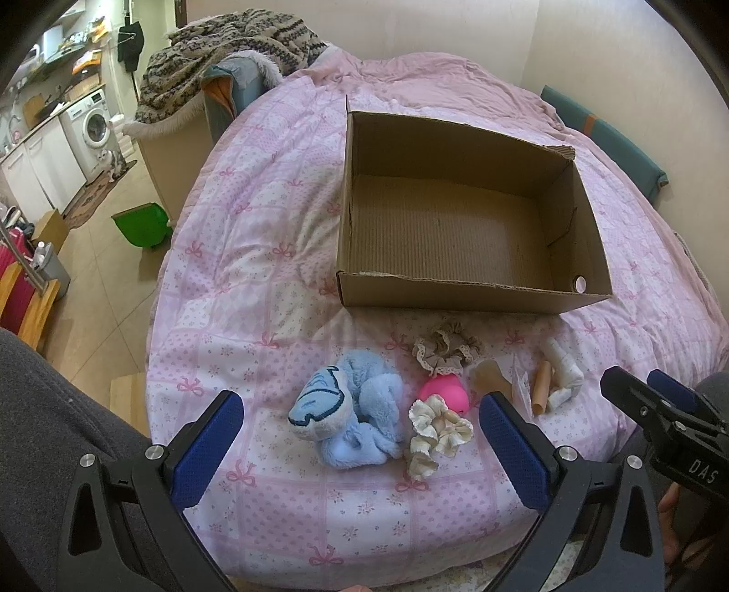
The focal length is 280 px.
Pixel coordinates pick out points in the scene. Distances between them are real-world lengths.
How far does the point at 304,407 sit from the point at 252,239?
234mm

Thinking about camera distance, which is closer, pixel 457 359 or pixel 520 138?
pixel 457 359

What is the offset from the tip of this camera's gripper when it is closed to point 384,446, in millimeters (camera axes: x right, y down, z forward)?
(17, 61, 50)

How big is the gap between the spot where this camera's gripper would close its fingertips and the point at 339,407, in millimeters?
43

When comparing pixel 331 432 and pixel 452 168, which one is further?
pixel 452 168

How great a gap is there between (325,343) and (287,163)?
321 mm

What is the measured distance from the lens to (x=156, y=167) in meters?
0.632

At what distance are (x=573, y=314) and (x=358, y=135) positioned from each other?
0.345 meters

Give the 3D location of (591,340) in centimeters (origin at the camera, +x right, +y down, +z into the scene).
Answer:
(28.1, 3.8, 25.7)

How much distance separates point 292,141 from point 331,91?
1.624ft

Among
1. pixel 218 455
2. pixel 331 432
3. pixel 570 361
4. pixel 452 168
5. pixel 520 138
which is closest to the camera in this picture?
pixel 218 455

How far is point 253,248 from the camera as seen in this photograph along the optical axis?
1.030 ft

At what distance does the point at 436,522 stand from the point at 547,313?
261 mm

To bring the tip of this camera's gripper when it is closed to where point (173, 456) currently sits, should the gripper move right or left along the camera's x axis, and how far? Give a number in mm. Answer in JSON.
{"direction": "left", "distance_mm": 56}

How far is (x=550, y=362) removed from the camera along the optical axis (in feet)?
0.773

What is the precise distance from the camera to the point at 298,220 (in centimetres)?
34.1

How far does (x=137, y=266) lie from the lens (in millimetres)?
897

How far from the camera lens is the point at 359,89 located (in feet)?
2.269

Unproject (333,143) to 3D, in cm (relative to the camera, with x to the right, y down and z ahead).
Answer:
(-5.3, -31.6, 46.4)

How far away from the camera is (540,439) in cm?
7.0

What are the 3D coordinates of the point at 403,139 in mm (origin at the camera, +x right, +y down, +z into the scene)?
(47, -188, 267)

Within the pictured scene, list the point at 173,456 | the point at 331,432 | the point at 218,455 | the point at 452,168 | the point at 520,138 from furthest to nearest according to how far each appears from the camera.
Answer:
the point at 520,138 > the point at 452,168 > the point at 331,432 > the point at 218,455 > the point at 173,456

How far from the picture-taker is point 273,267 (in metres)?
0.302

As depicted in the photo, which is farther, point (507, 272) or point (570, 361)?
point (507, 272)

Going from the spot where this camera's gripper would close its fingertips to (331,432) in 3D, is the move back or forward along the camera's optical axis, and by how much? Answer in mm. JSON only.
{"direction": "forward", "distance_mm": 29}

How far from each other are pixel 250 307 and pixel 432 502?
239mm

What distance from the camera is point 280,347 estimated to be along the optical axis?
0.810 feet
